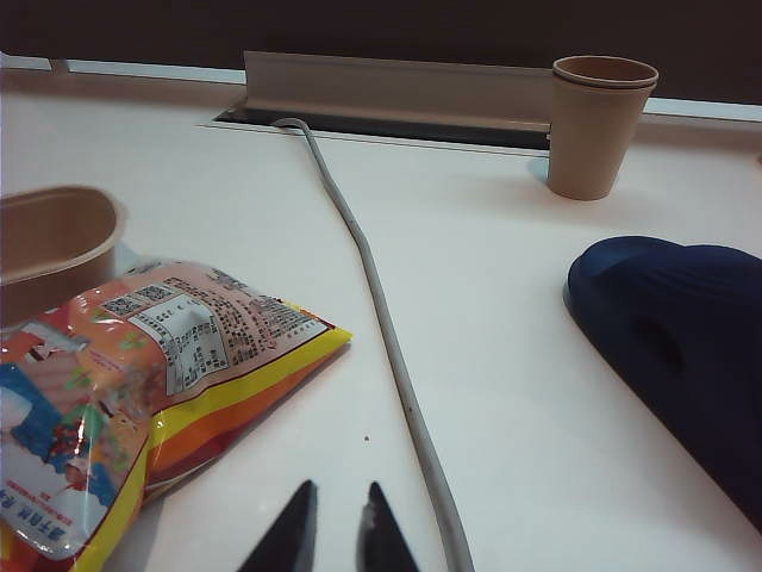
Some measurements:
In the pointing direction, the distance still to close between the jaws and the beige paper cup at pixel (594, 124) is 356 mm.
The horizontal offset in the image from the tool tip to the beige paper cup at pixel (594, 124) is 158 mm to the right.
